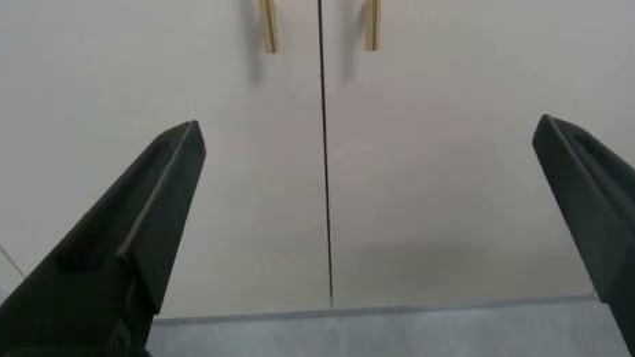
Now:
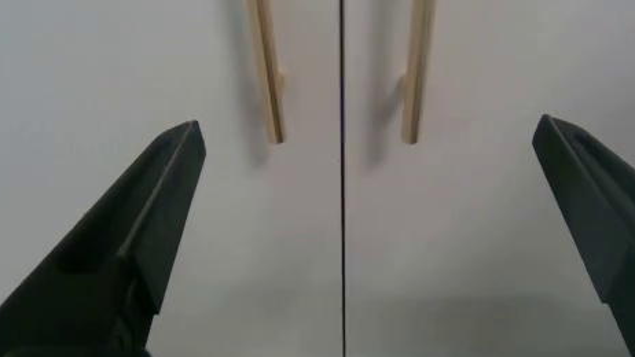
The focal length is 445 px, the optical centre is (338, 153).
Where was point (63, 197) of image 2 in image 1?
[113, 104]
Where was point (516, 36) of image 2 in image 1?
out of view
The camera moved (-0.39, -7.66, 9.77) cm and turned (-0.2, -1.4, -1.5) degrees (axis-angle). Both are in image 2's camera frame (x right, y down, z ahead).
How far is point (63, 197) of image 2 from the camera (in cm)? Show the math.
Match in image 1: (113, 104)
Lens distortion: small
With the camera's turn undone = (113, 104) rotated by (0.2, 1.4, 1.5) degrees = (128, 97)
Disparity in y = 97 - 197 = -100 px
Pixels from centre = 97 - 153 = -56 px
Depth = (focal length * move down - pixels from centre * move ahead) / disparity = (445 * (-7.66) - (-56) * 9.77) / (-100) = (-3408.7 - (-547.12)) / (-100) = -2861.58 / (-100) = 28.6 cm
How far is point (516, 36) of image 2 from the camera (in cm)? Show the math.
Match in image 1: out of view, so can't triangulate
Depth by eye ~ 21.0 cm
